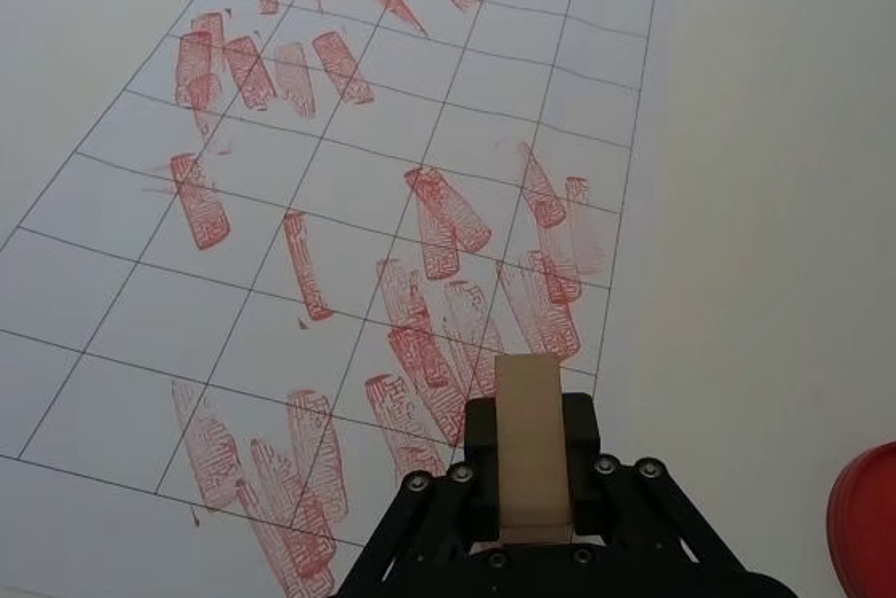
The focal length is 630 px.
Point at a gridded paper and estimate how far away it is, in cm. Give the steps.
Location: (347, 195)
Endpoints: (27, 213), (602, 353)
Apparent size = √((602 − 27)² + (353 − 213)²) = 592 px
Real size ≈ 20.9 cm
Distance from the camera = focal length × real size ÷ apparent size = 630 × 20.9 ÷ 592 = 22.2 cm
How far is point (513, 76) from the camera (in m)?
0.273
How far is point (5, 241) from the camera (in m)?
0.216
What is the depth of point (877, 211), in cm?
26.8
